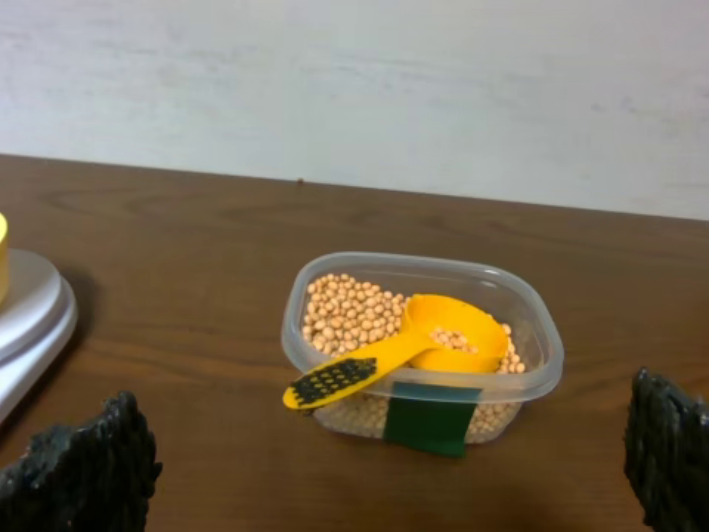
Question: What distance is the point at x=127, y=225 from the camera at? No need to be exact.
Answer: 19 inches

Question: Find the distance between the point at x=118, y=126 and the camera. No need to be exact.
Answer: 23 inches

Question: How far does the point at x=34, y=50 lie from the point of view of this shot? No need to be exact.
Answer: 21 inches

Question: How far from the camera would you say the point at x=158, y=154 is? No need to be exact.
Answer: 24 inches

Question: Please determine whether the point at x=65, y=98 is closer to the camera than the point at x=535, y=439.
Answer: nope

